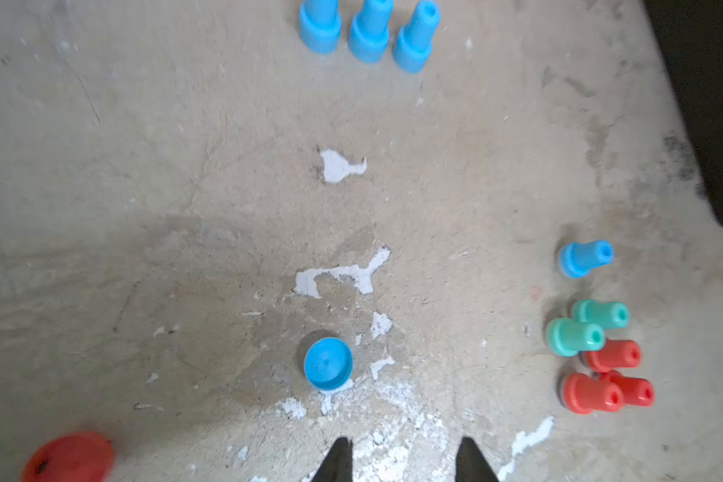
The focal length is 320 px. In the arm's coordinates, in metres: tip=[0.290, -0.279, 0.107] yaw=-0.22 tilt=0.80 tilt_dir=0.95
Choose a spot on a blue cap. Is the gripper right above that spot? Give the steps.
Blue cap: at (328, 364)
Spot straight below the gripper: (343, 414)
Error right in the image ≈ -0.010 m
Error up in the image ≈ 0.025 m
Image right, in the arm's axes = (cos(yaw), sin(yaw)) = (cos(-0.22), sin(-0.22)) = (0.976, -0.218)
Image up, in the arm's axes = (-sin(yaw), cos(yaw)) = (0.218, 0.976)
Move = error right × image right + error up × image up = -0.010 × (0.976, -0.218) + 0.025 × (0.218, 0.976) = (-0.004, 0.027) m
Goal = tip + move = (0.290, -0.279) + (-0.004, 0.027) = (0.286, -0.252) m
Distance to move = √((-0.004)² + 0.027²) = 0.027 m
Lined up (within 0.02 m)? 0.027 ≥ 0.02, so no
